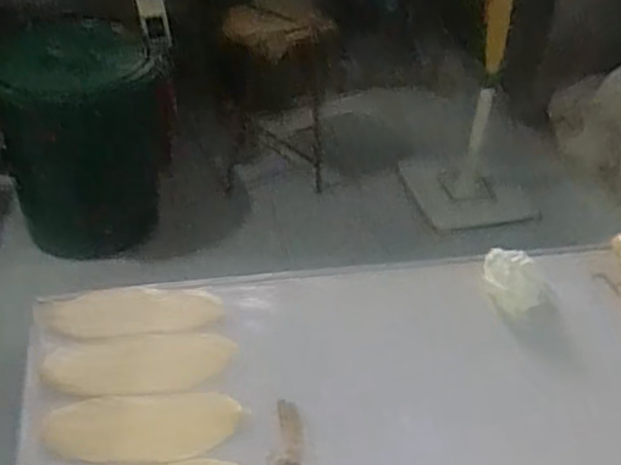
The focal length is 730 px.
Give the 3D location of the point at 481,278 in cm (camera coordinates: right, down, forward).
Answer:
(20.9, 5.7, 88.5)

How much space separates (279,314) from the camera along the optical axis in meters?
0.821

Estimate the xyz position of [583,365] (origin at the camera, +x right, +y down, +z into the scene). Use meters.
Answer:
(0.302, 0.147, 0.798)

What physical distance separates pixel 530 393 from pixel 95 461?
0.445 m

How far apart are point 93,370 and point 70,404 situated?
0.045 m

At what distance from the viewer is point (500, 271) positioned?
2.908 feet

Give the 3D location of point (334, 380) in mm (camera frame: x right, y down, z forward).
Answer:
(26, 154, 757)

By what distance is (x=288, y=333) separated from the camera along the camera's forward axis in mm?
798

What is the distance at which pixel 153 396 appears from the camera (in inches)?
28.62

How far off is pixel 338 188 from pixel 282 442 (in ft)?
6.109

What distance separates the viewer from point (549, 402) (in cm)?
75.8

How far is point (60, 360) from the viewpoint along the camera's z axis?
0.755 metres

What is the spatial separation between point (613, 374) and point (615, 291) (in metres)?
0.165

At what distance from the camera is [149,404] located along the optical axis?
71.8cm

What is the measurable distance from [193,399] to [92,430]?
0.099 meters

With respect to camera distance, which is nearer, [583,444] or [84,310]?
[583,444]

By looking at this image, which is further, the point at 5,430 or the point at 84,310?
the point at 5,430

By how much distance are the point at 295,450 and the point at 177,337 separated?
18.4 cm

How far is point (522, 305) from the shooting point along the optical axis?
2.835ft

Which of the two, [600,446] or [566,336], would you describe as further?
[566,336]

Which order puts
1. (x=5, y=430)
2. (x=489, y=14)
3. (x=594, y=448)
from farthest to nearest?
(x=489, y=14) > (x=5, y=430) > (x=594, y=448)

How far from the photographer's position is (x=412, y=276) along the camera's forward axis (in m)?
0.896

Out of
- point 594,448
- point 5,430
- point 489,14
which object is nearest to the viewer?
point 594,448
